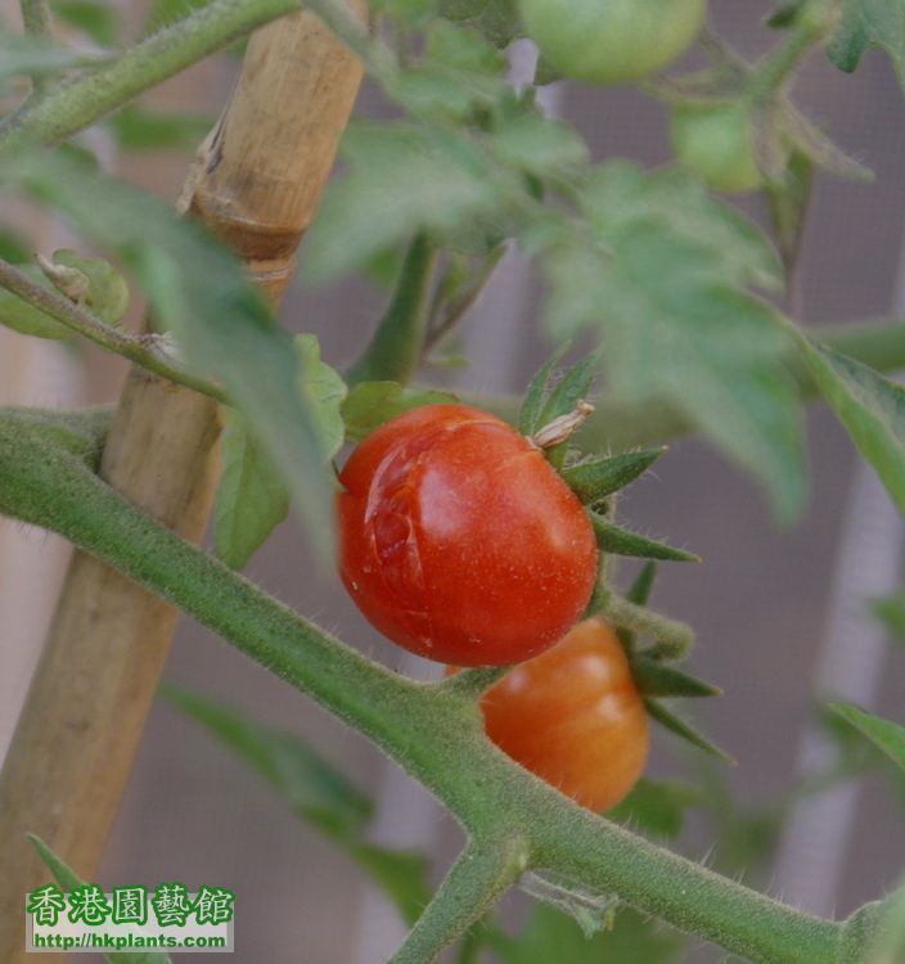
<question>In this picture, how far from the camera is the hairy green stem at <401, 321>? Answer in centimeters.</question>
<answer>Approximately 29.9 cm.</answer>
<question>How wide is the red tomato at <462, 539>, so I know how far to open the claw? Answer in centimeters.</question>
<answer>The red tomato at <462, 539>: about 2.6 cm.</answer>
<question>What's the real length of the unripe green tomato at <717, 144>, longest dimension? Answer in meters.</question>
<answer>Around 0.012 m long.</answer>
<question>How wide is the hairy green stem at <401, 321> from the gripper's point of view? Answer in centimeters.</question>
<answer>Just about 0.6 cm.</answer>
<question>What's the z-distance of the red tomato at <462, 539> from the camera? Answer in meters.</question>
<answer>That's 0.241 m.</answer>
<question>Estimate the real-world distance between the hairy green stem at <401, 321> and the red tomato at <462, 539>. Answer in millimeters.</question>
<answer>Roughly 65 mm in a straight line.</answer>
